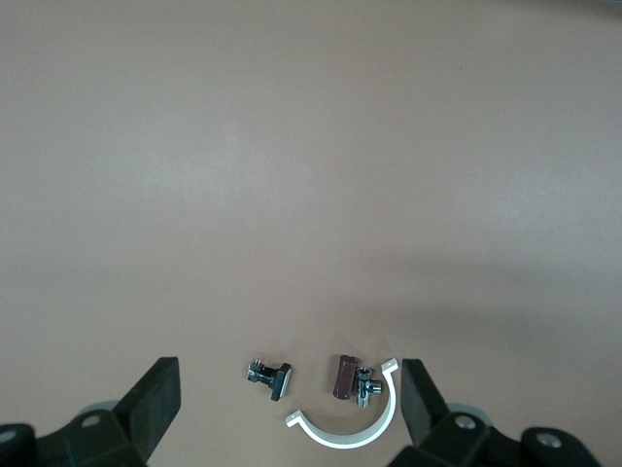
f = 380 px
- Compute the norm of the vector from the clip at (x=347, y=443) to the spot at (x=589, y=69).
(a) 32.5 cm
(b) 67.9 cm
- (b) 67.9 cm
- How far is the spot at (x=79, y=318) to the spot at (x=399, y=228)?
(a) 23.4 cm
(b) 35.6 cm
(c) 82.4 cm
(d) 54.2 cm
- (d) 54.2 cm
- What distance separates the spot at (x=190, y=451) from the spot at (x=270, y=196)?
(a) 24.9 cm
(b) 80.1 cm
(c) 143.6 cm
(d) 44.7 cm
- (d) 44.7 cm
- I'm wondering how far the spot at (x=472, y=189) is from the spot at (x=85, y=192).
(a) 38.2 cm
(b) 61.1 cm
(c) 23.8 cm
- (b) 61.1 cm
